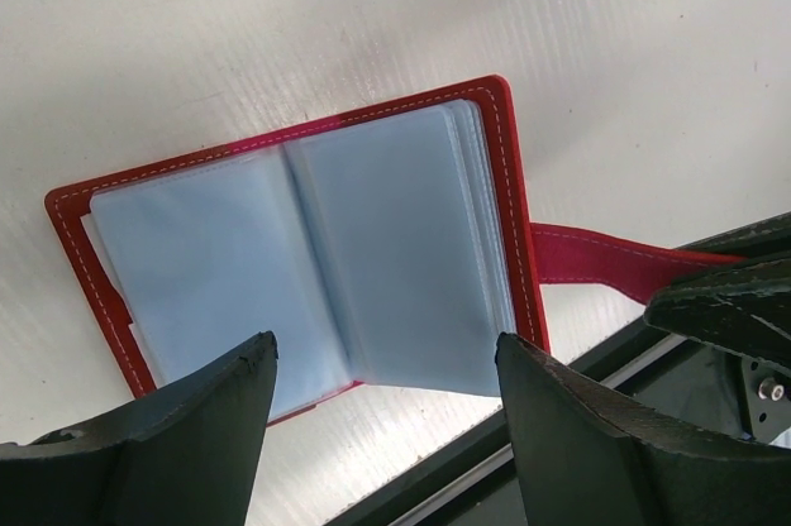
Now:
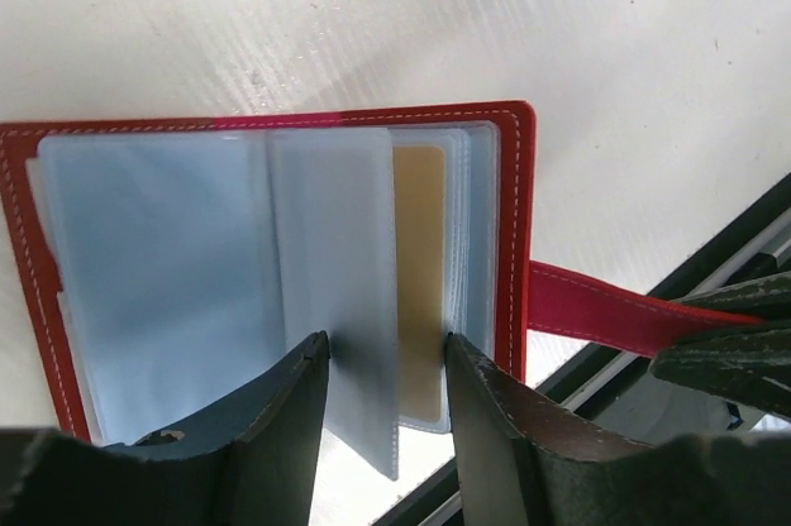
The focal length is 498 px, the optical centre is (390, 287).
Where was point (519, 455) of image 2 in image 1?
on the gripper
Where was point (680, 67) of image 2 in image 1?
[720, 80]
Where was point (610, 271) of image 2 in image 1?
hidden
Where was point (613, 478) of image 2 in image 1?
on the gripper
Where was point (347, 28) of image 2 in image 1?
[425, 2]
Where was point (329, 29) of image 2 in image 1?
[409, 0]
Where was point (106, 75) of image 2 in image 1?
[213, 13]
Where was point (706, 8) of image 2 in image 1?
[749, 28]
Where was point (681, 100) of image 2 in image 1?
[719, 111]
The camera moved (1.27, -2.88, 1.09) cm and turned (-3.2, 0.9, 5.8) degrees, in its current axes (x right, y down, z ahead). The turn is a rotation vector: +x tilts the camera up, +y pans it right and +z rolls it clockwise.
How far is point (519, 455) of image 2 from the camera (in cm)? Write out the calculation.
In image 1: it moves with the camera, so can't triangulate
Depth ≈ 6.8 cm
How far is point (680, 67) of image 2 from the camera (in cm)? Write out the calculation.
In image 1: (720, 80)
Lens distortion: small
With the camera's turn undone = (720, 80) rotated by (3.2, -0.9, -5.8) degrees = (693, 16)
Parallax in y = 16 − 67 = -51 px
Pixels from centre = 16 − 287 = -271 px
Depth = (focal length × move down − pixels from centre × move ahead) ÷ parallax = (498 × (-2.88) − (-271) × 1.09) ÷ (-51) = (-1434.24 − (-295.39)) ÷ (-51) = -1138.85 ÷ (-51) = 22.3 cm
